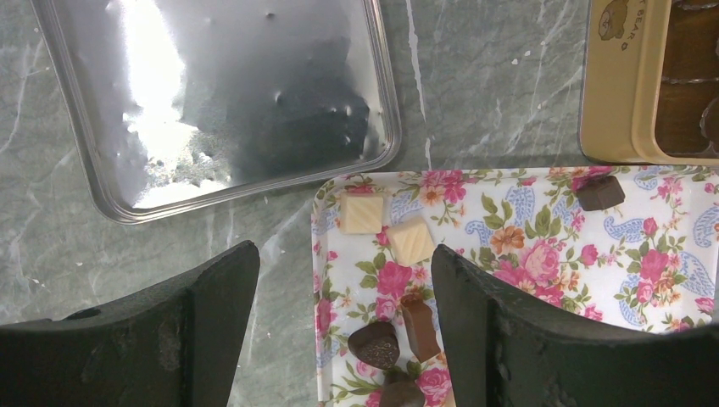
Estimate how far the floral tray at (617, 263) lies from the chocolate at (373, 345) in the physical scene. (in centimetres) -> approx 19.4 cm
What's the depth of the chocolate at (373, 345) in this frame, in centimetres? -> It's about 23.8 cm away.
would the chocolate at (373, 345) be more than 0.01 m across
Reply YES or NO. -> YES
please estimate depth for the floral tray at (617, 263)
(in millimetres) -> Around 272 mm.
